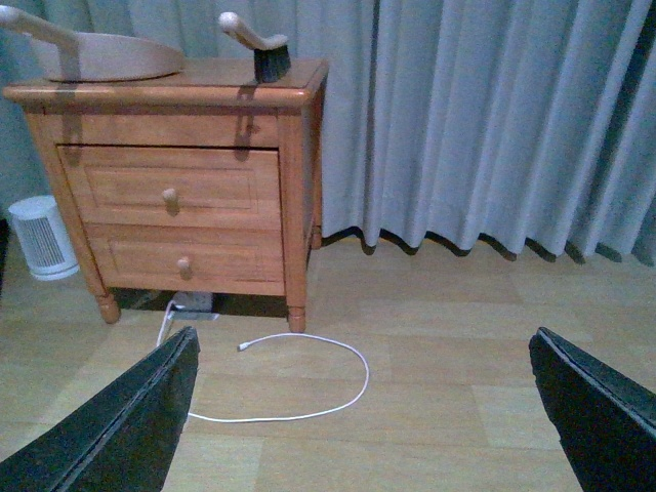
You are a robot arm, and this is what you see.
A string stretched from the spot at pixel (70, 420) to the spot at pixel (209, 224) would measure 68.5 centimeters.
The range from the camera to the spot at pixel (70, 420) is 6.9 centimeters.
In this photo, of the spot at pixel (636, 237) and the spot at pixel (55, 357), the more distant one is the spot at pixel (636, 237).
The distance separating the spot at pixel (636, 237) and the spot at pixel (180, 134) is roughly 107.1 centimeters.
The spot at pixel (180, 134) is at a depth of 65.2 centimeters.
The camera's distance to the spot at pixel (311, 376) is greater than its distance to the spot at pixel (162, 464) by 69.8 centimeters.
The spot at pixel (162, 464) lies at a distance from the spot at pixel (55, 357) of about 90.4 centimeters.
